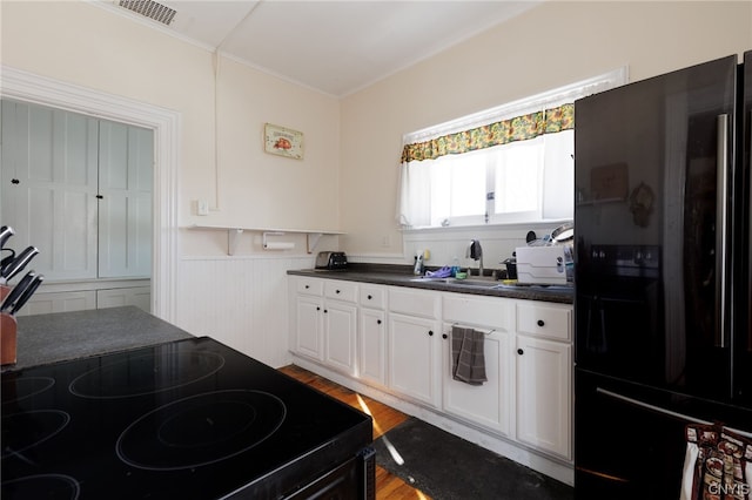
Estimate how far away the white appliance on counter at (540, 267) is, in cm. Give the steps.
Opposite edges: (515, 264), (565, 264)
Real span ≈ 26.7 cm
Span in the image = 565 - 515 = 50 px
Focal length ≈ 340 px
Distance = focal length × real span / span in the image = 340 × 26.7 / 50 = 181.6 cm
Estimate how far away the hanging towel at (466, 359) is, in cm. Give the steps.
Opposite edges: (468, 328), (469, 384)
Real span ≈ 30.7 cm
Span in the image = √((469 - 468)² + (384 - 328)²) = 56 px
Distance = focal length × real span / span in the image = 340 × 30.7 / 56 = 186.4 cm
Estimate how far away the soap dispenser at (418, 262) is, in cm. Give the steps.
Opposite edges: (419, 252), (418, 275)
Real span ≈ 19.0 cm
Span in the image = √((419 - 418)² + (275 - 252)²) = 23 px
Distance = focal length × real span / span in the image = 340 × 19.0 / 23 = 280.9 cm
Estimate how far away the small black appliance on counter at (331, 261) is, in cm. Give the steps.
Opposite edges: (315, 260), (347, 260)
Real span ≈ 31.6 cm
Span in the image = 347 - 315 = 32 px
Distance = focal length × real span / span in the image = 340 × 31.6 / 32 = 335.8 cm
